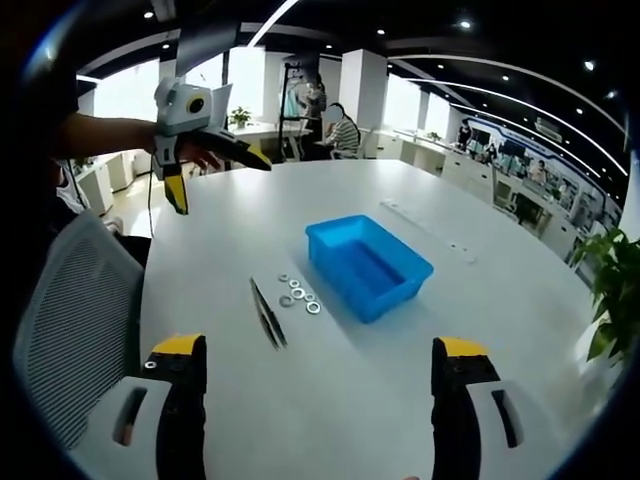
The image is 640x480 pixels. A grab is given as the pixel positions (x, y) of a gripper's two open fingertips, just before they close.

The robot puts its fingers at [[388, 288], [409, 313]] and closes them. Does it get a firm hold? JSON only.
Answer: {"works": true}

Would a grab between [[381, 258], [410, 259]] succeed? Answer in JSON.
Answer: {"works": true}

